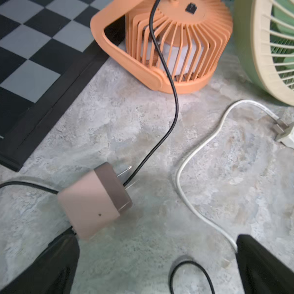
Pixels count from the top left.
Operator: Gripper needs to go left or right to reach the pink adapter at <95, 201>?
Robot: Left
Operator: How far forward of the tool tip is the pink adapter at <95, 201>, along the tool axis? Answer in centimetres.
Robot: About 3.1 centimetres
